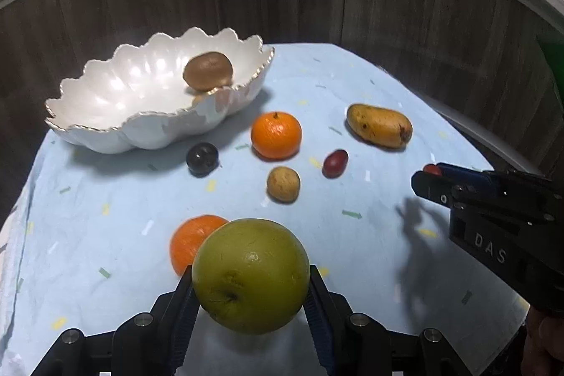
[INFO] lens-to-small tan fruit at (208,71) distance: 28 cm
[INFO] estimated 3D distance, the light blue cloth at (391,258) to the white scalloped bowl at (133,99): 37 cm
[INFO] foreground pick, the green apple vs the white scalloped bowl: The green apple
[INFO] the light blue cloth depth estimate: 16 cm
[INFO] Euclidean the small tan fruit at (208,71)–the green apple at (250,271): 28 cm
